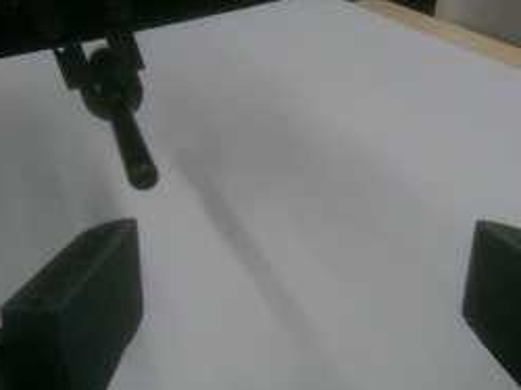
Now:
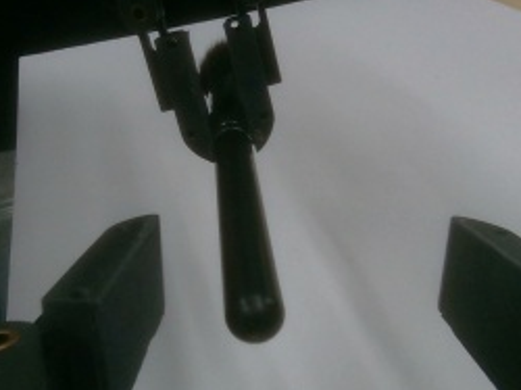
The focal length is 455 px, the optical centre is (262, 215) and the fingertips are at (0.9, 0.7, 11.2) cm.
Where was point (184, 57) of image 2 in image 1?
[79, 55]
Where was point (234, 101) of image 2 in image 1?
[115, 83]
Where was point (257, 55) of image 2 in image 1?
[132, 52]
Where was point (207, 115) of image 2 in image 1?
[98, 93]
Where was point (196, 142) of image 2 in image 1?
[96, 109]
